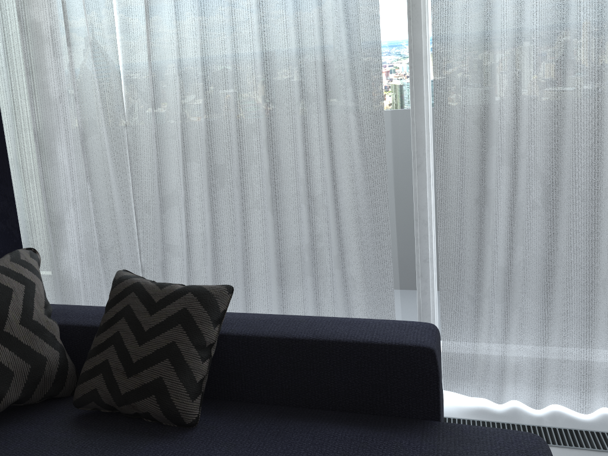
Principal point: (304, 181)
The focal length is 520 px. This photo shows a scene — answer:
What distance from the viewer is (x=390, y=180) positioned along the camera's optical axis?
2105 mm

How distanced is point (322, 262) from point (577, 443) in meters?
1.06

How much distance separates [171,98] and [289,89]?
52cm

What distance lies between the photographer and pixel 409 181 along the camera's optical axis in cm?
208

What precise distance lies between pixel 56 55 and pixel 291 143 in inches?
44.1

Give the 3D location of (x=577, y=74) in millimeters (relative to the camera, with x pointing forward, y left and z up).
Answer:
(1754, -914, 357)

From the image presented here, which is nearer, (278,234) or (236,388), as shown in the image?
(236,388)

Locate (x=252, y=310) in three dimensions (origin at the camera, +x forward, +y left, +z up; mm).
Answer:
(2212, 217, -547)

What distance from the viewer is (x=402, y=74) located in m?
2.03

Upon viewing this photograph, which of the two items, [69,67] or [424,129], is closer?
[424,129]

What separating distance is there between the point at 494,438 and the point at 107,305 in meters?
1.12

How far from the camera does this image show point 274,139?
206cm

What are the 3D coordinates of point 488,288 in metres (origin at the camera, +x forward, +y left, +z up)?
(1.92, -0.68, -0.39)

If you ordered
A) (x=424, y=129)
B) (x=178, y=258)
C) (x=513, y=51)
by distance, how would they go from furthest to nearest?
(x=178, y=258) → (x=424, y=129) → (x=513, y=51)

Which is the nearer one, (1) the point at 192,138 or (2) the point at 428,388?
(2) the point at 428,388

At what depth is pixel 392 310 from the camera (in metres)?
2.07

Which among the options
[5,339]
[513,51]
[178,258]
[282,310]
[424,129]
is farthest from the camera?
[178,258]

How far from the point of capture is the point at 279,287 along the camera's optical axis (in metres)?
2.14

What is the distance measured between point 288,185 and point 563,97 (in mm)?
1035

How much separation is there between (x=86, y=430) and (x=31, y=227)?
53.9 inches

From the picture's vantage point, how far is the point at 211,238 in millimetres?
2201

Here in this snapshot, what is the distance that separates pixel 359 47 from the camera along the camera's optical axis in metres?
1.96

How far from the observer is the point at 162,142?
86.3 inches
